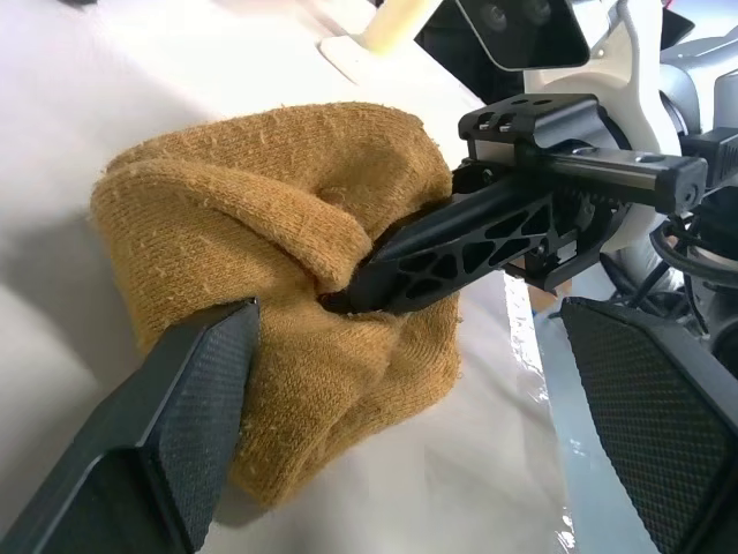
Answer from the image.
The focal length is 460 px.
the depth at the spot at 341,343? about 105 mm
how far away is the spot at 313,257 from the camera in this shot about 100 mm
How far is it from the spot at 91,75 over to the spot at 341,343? about 133 mm
